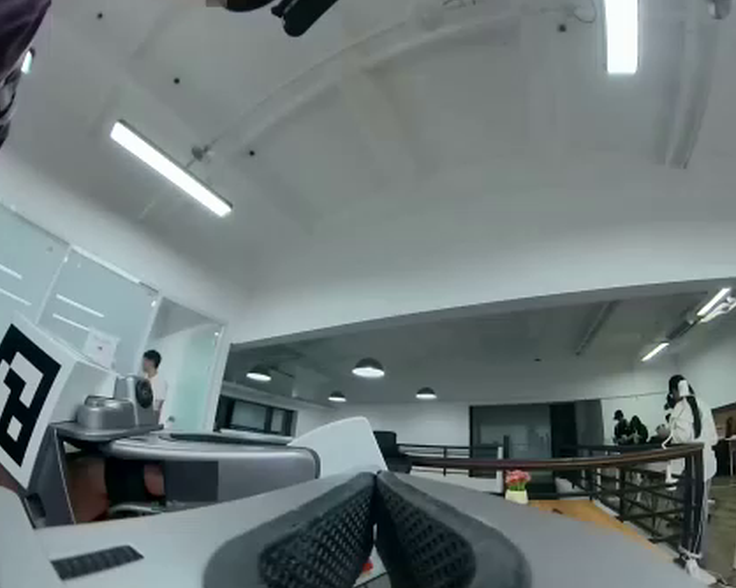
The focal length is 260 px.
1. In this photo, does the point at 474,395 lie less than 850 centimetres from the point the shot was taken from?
yes
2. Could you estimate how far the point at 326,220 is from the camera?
370.4 centimetres
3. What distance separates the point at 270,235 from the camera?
385.7 centimetres
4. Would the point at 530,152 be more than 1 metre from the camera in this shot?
yes
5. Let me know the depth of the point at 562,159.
238.1 centimetres
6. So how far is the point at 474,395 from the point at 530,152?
601.8 centimetres
